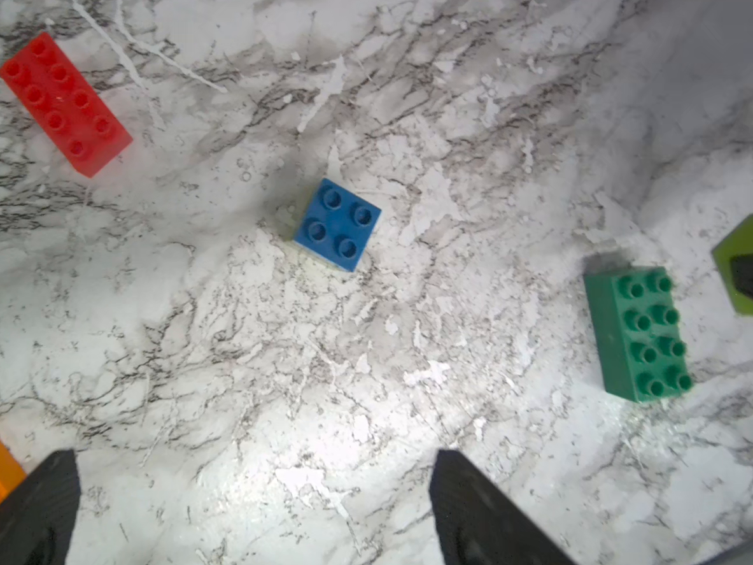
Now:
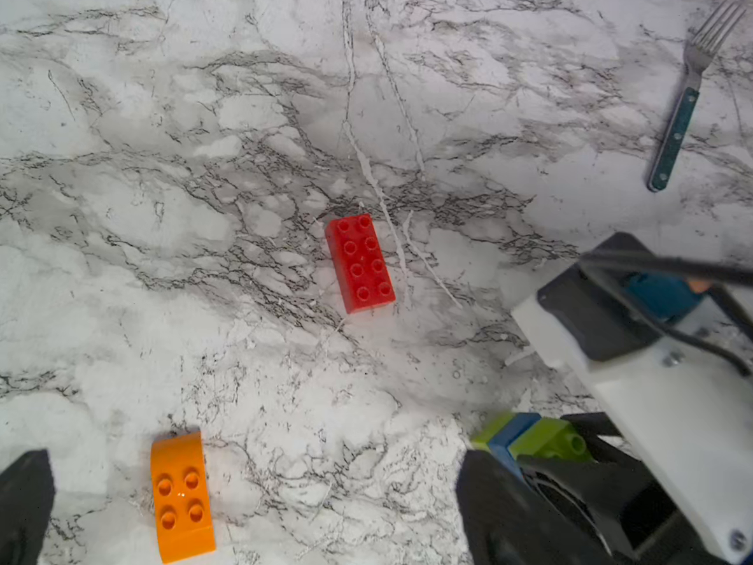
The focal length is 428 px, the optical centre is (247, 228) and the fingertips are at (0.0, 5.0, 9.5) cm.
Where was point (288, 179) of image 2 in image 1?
out of view
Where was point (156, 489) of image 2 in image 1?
out of view
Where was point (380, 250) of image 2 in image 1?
[82, 75]
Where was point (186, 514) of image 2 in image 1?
out of view
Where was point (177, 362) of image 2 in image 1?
out of view
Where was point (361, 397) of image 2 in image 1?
[146, 265]
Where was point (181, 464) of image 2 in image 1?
out of view
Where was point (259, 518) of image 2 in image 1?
[84, 454]
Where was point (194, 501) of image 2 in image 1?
out of view
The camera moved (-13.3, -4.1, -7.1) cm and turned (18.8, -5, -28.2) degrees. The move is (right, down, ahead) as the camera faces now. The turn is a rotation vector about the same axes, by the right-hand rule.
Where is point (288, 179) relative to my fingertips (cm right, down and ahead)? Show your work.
In image 1: out of view, so can't triangulate
Depth by eye ≈ 33.9 cm
Right of the camera ≈ 3.3 cm
Down from the camera ≈ -3.6 cm
From the fingertips = (right, down, depth) - fingertips = (3.3, -3.6, 33.9) - (0.0, 5.0, 9.5) = (3.3, -8.6, 24.4) cm
Between the fingers? no
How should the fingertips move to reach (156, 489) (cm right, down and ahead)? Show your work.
In image 1: out of view, so can't triangulate
Depth by eye ≈ 24.7 cm
Right of the camera ≈ -5.3 cm
Down from the camera ≈ 14.1 cm
From the fingertips = (right, down, depth) - fingertips = (-5.3, 14.1, 24.7) - (0.0, 5.0, 9.5) = (-5.3, 9.1, 15.2) cm
Between the fingers? no
